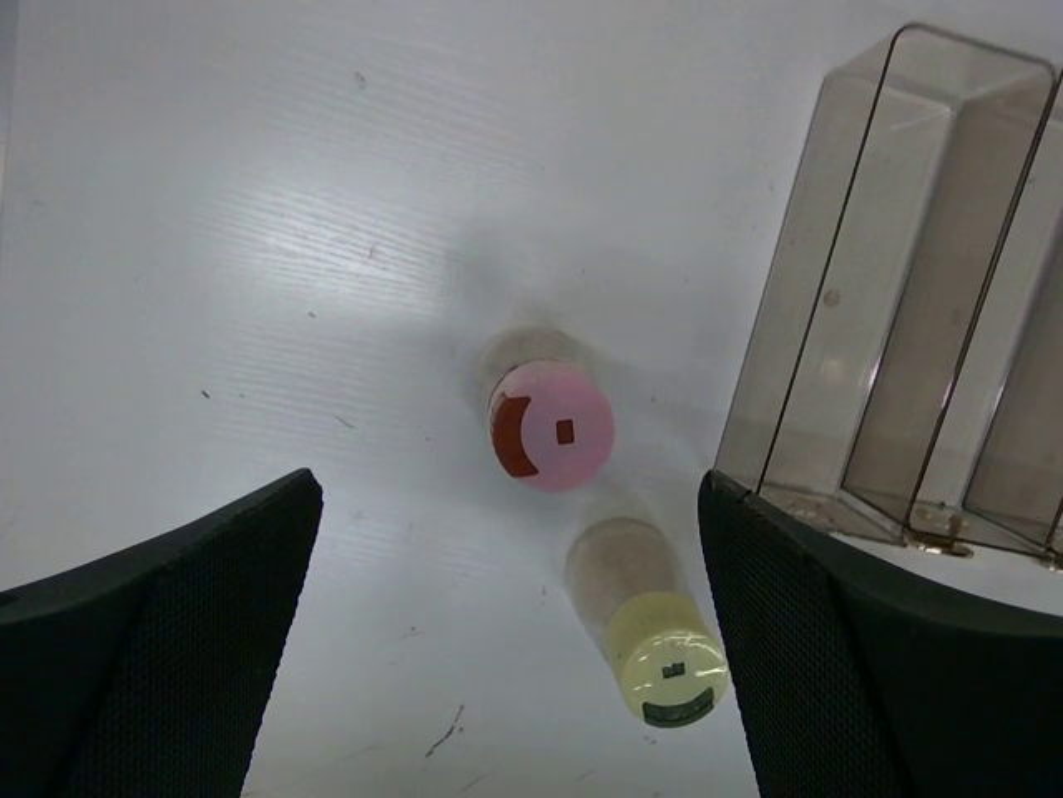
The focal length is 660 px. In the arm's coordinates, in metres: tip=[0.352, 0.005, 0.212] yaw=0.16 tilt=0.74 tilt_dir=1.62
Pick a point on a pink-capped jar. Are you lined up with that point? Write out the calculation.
Pink-capped jar: pixel (552, 424)
Spot straight below the gripper: (488, 410)
Gap right in the picture: about 0.024 m
Gap up in the picture: about -0.005 m
Picture right, in the arm's axes = (cos(yaw), sin(yaw)) = (cos(0.16), sin(0.16)) = (0.987, 0.159)
Picture up, in the arm's axes = (-sin(yaw), cos(yaw)) = (-0.159, 0.987)
Move = gap right * picture right + gap up * picture up = 0.024 * (0.987, 0.159) + (-0.005) * (-0.159, 0.987) = (0.024, -0.001) m
Goal = tip + move = (0.352, 0.005) + (0.024, -0.001) = (0.376, 0.004) m
Distance to move = sqrt(0.024^2 + (-0.001)^2) = 0.024 m
Lined up (within 0.02 m)? 0.024 >= 0.02, so no
